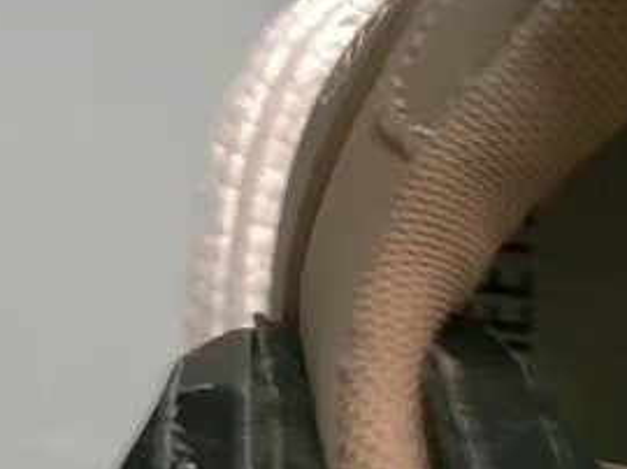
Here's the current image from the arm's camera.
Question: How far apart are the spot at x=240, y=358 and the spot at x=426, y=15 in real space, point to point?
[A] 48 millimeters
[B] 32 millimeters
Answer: [B] 32 millimeters

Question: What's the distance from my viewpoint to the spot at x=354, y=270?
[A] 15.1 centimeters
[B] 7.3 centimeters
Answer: [B] 7.3 centimeters

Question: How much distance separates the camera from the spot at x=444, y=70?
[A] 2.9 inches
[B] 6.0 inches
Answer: [A] 2.9 inches

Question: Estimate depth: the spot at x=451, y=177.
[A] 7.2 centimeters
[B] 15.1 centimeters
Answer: [A] 7.2 centimeters

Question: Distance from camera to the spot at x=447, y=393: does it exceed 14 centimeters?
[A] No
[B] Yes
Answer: [A] No

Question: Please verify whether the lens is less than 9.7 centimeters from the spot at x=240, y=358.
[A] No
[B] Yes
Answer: [B] Yes

